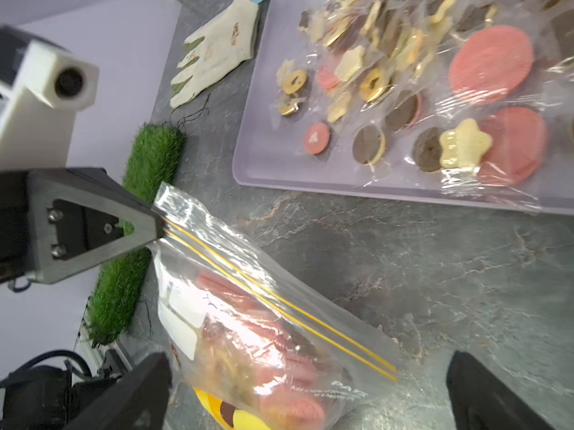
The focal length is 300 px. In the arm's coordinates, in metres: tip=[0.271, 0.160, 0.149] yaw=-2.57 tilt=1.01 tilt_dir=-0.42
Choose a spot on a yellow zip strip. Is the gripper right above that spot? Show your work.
Yellow zip strip: pixel (200, 242)
Spot straight below the gripper: (450, 342)
Error right in the picture ~ -0.089 m
Error up in the picture ~ 0.052 m
Picture right, in the arm's axes = (cos(yaw), sin(yaw)) = (cos(-2.57), sin(-2.57)) = (-0.841, -0.541)
Picture up, in the arm's axes = (-sin(yaw), cos(yaw)) = (0.541, -0.841)
Move = error right * picture right + error up * picture up = -0.089 * (-0.841, -0.541) + 0.052 * (0.541, -0.841) = (0.103, 0.004) m
Goal = tip + move = (0.271, 0.160) + (0.103, 0.004) = (0.374, 0.164) m
Distance to move = sqrt(0.103**2 + 0.004**2) = 0.103 m
Lined up (within 0.02 m)? 0.103 >= 0.02, so no
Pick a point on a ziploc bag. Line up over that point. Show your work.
Ziploc bag: pixel (281, 360)
Spot straight below the gripper: (450, 342)
Error right in the picture ~ -0.063 m
Error up in the picture ~ -0.007 m
Picture right, in the arm's axes = (cos(yaw), sin(yaw)) = (cos(-2.57), sin(-2.57)) = (-0.841, -0.541)
Picture up, in the arm's axes = (-sin(yaw), cos(yaw)) = (0.541, -0.841)
Move = error right * picture right + error up * picture up = -0.063 * (-0.841, -0.541) + (-0.007) * (0.541, -0.841) = (0.049, 0.040) m
Goal = tip + move = (0.271, 0.160) + (0.049, 0.040) = (0.320, 0.200) m
Distance to move = sqrt(0.049**2 + 0.040**2) = 0.063 m
Lined up before the move (within 0.02 m)? 0.063 >= 0.02, so no
